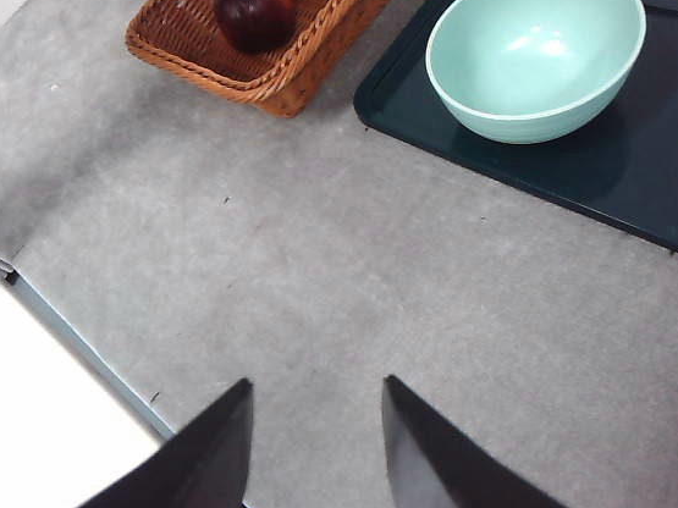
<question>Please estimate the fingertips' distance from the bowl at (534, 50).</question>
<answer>About 34.2 centimeters.</answer>
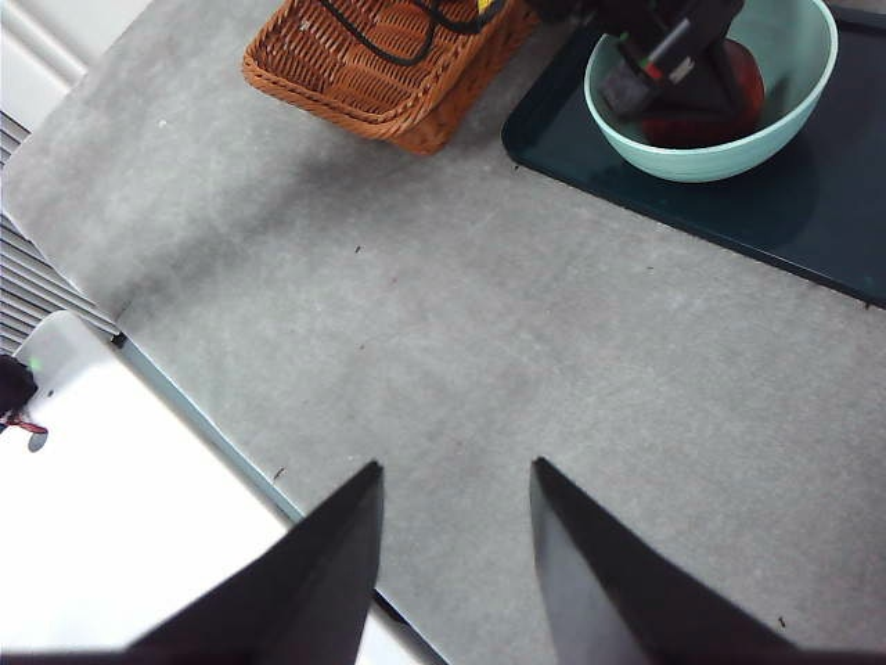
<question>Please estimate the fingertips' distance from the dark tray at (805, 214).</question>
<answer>About 28.3 centimeters.</answer>
